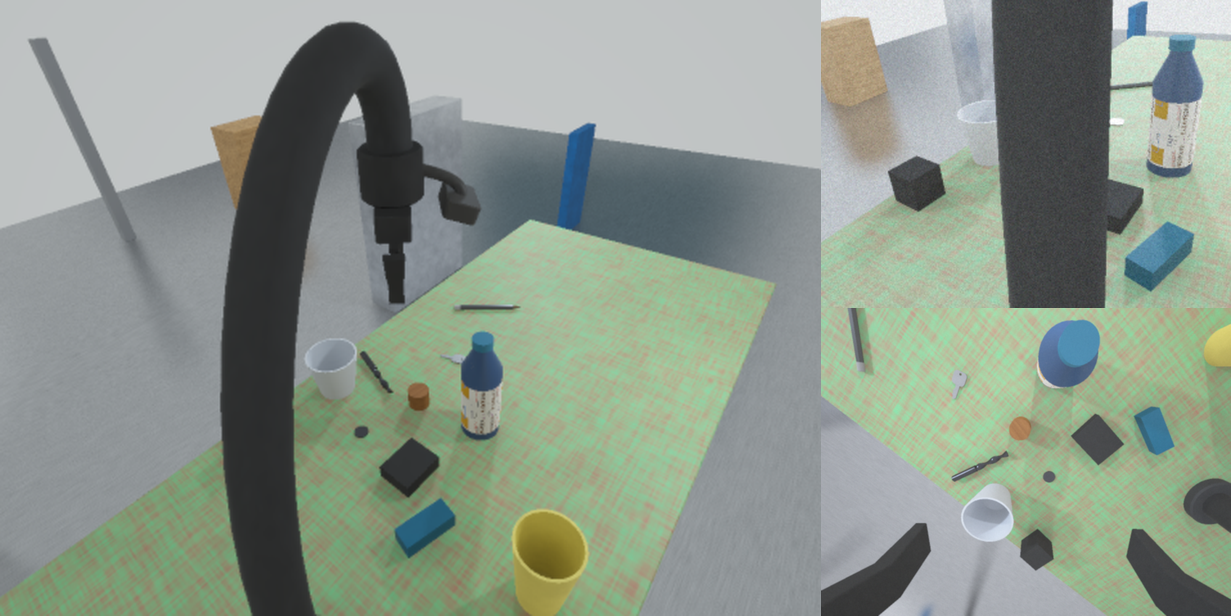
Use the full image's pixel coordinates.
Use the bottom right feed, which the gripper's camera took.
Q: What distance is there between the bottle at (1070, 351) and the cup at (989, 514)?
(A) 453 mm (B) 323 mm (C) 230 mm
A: B
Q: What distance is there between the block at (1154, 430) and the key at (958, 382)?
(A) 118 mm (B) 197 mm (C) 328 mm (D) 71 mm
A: C
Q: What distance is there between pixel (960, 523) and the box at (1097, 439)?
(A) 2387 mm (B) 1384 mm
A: B
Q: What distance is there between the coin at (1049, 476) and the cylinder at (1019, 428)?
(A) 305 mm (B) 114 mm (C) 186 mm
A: B
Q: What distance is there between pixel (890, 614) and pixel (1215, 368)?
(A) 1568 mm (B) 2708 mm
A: B
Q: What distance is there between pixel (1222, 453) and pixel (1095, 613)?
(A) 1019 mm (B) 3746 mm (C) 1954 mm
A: C
